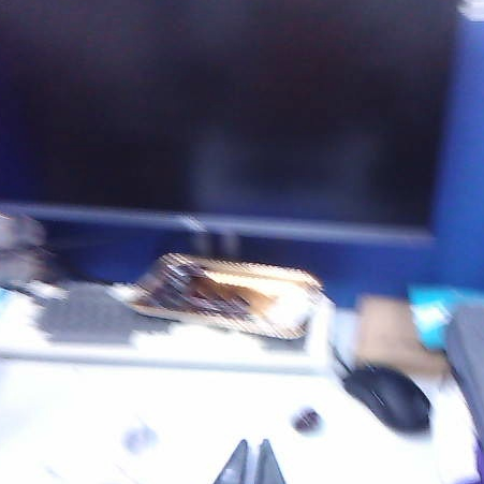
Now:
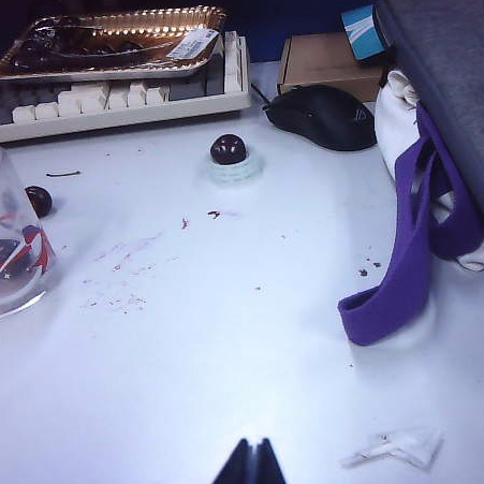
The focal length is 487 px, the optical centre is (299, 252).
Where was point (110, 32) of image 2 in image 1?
[223, 282]
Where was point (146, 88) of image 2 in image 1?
[246, 337]
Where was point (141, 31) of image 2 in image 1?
[248, 287]
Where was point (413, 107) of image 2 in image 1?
[471, 433]
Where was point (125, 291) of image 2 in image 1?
out of view
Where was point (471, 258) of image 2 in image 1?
out of view
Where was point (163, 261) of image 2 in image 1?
out of view
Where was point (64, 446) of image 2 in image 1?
out of view
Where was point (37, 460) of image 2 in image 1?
out of view
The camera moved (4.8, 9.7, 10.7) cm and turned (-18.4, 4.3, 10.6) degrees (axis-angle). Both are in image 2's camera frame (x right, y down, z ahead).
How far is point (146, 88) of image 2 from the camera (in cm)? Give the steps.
Match in image 1: (246, 337)
Lens distortion: small
With the camera's turn undone = (246, 337) rotated by (18.4, -4.3, -10.6) degrees = (211, 192)
Parallax in y = 192 - 88 = 104 px
Pixels from centre = 192 - 252 = -60 px
Depth = (focal length · move down - pixels from centre · move ahead) / parallax = (487 · 9.7 - (-60) · 10.7) / 104 = (4723.9 - (-642)) / 104 = 5365.9 / 104 = 51.6 cm
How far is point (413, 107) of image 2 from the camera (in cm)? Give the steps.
Match in image 1: (471, 433)
Lens distortion: small
With the camera's turn undone = (471, 433) rotated by (18.4, -4.3, -10.6) degrees = (437, 239)
Parallax in y = 239 - 107 = 132 px
Pixels from centre = 239 - 252 = -13 px
Depth = (focal length · move down - pixels from centre · move ahead) / parallax = (487 · 9.7 - (-13) · 10.7) / 132 = (4723.9 - (-139.1)) / 132 = 4863 / 132 = 36.8 cm
